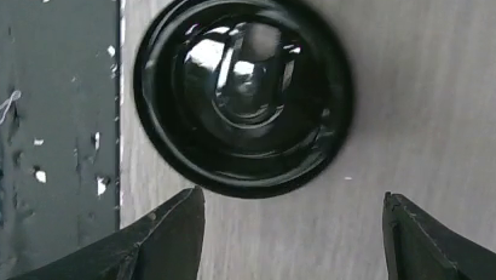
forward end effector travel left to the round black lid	3 inches
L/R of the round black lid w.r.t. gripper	Left
